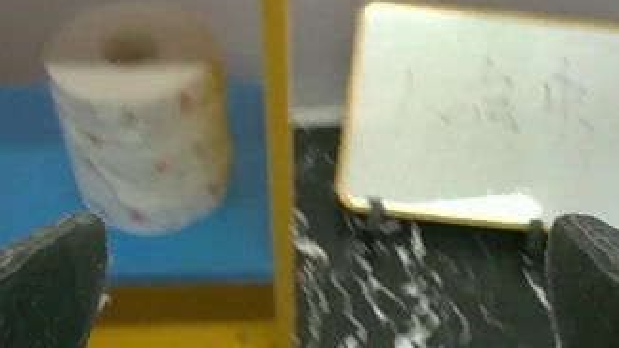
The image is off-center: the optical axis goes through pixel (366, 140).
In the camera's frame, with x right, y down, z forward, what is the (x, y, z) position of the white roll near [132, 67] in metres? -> -0.142, -0.044, 0.456
